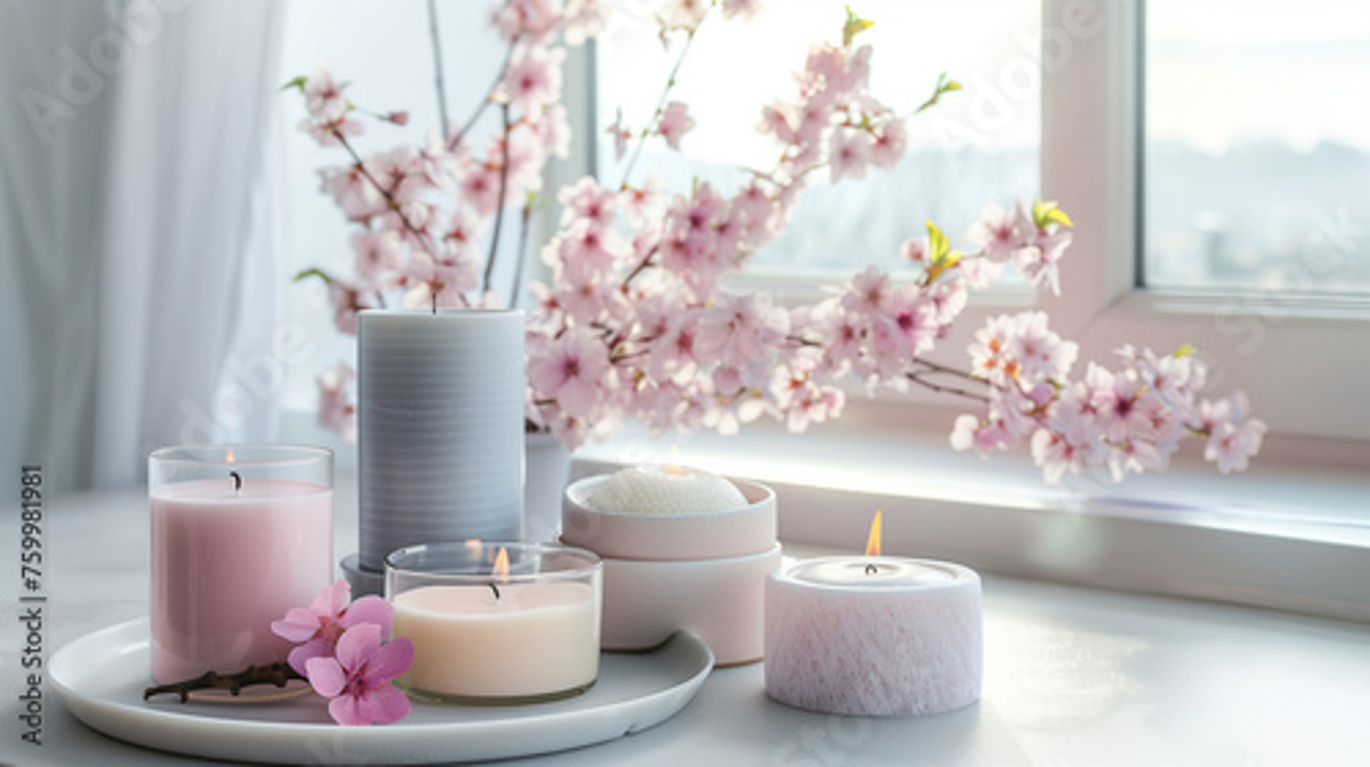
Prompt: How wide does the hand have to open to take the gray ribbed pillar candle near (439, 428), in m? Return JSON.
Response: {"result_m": 0.073}

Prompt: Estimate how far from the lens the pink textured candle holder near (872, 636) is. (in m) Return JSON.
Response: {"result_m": 1.028}

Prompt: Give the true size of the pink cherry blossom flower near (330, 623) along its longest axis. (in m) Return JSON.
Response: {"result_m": 0.043}

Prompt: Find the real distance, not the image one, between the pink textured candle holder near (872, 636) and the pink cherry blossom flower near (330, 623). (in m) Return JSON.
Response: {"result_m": 0.220}

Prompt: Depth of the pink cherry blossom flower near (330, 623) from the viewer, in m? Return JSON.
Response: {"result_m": 1.027}

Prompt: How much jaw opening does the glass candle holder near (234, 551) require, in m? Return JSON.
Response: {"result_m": 0.077}

